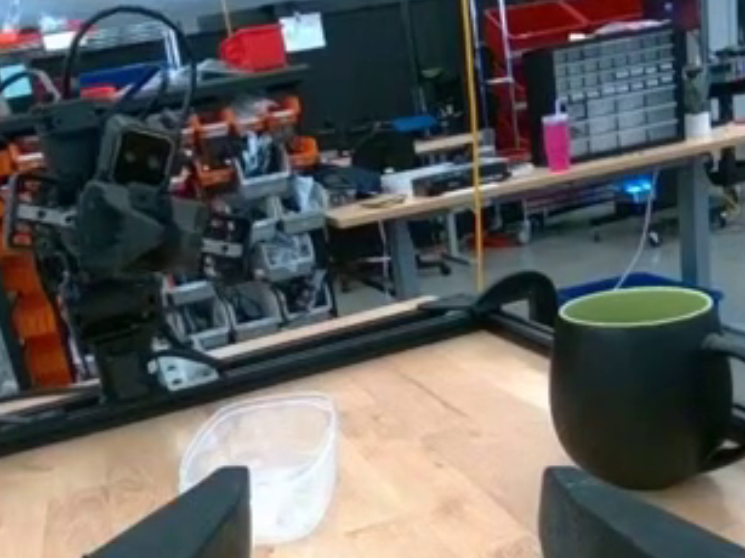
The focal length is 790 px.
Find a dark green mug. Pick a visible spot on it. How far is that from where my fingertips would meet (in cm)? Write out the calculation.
Where the fingertips would meet: at (393, 497), depth ≈ 10.9 cm
Dark green mug: at (644, 350), depth ≈ 42.3 cm
Forward = object depth − fingertip depth = 42.3 − 10.9 = 31.4 cm
Right of the fingertips ≈ 16.6 cm
Down from the fingertips ≈ -2.6 cm
Distance = √(forward² + right² + down²) = √(31.4² + 16.6² + (-2.6)²) = 35.6 cm
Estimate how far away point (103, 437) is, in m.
0.71
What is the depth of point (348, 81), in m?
4.47
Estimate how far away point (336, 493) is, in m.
0.53
